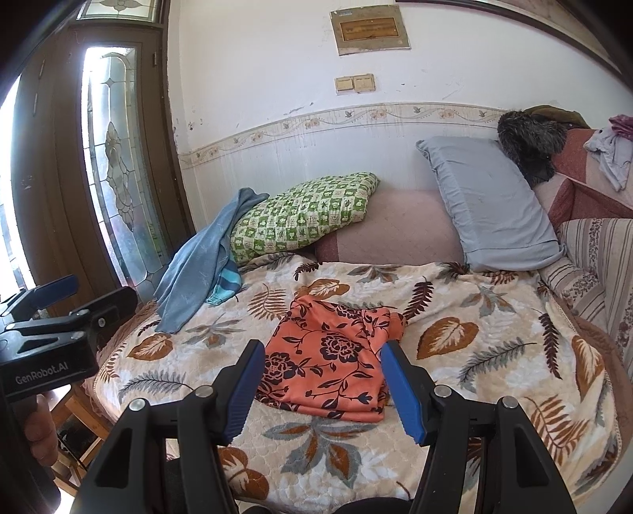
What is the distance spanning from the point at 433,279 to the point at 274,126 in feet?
3.261

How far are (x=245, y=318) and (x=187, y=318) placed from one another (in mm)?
198

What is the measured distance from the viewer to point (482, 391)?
303mm

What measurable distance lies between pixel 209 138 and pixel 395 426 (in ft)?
4.958

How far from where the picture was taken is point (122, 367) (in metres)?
0.447

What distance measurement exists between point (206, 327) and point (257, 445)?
37.8cm

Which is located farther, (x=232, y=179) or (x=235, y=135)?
(x=232, y=179)

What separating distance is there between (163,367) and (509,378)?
742 mm

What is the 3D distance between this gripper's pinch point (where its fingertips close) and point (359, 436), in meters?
0.271

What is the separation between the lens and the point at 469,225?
23.82 inches

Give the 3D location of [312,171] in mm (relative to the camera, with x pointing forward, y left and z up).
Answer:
(1071, 40, 506)

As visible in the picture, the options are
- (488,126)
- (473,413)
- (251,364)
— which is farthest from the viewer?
(488,126)

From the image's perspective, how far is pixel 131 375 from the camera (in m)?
0.427

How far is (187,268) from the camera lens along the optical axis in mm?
760

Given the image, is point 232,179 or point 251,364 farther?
point 232,179

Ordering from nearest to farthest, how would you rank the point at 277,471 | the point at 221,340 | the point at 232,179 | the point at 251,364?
the point at 251,364 < the point at 277,471 < the point at 221,340 < the point at 232,179

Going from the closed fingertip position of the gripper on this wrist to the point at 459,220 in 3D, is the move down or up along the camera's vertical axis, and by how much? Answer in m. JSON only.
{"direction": "up", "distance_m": 0.216}

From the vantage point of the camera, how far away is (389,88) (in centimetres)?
77.8

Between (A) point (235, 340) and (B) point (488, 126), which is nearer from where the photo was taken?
(A) point (235, 340)

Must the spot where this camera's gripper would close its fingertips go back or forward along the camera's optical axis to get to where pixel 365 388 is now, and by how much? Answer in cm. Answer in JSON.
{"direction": "forward", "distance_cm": 19.9}

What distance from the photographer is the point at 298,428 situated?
330 millimetres

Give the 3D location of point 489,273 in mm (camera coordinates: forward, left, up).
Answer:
(602, -504, 16)

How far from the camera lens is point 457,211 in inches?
25.72

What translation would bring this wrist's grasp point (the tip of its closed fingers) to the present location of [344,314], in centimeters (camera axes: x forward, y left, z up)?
(38.8, -4.9, -4.2)

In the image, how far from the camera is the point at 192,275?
757mm

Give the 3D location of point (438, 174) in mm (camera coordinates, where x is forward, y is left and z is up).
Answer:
(739, -420, 371)

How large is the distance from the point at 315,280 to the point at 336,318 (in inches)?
10.49
